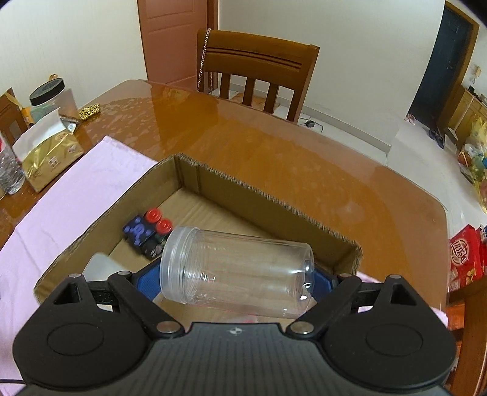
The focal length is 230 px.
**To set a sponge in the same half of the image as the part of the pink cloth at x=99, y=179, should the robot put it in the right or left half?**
left

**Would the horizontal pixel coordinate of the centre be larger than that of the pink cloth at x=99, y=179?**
yes

